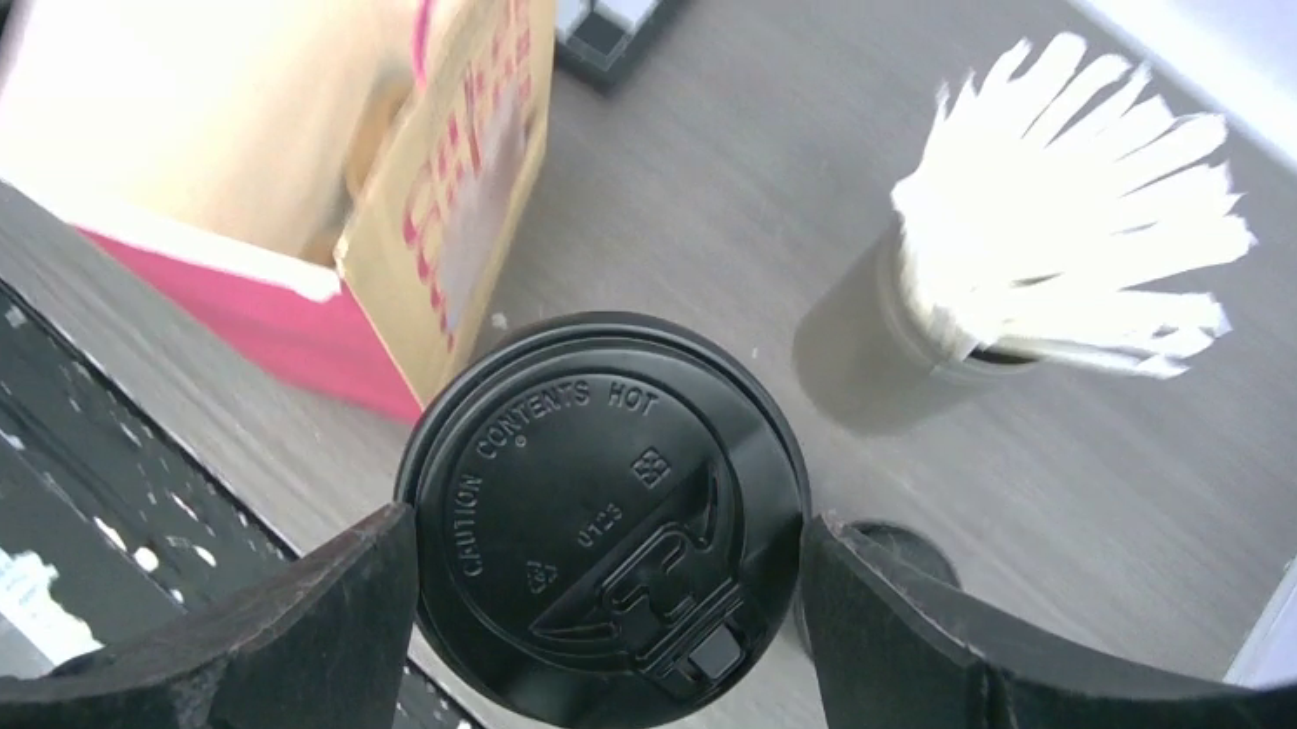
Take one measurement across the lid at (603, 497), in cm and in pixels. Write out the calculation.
Real size: about 8.4 cm
Opposite edges: (572, 318), (644, 727)
Apparent size = sqrt((644 - 572)^2 + (727 - 318)^2) = 415 px
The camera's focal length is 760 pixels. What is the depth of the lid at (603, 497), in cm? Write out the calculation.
Distance from the camera = focal length * real size / apparent size = 760 * 8.4 / 415 = 15.4 cm
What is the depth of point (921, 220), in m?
0.306
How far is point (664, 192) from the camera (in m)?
0.529
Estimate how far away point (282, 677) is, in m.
0.085
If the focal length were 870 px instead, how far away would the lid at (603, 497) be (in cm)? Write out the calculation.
Distance from the camera = focal length * real size / apparent size = 870 * 8.4 / 415 = 17.6 cm
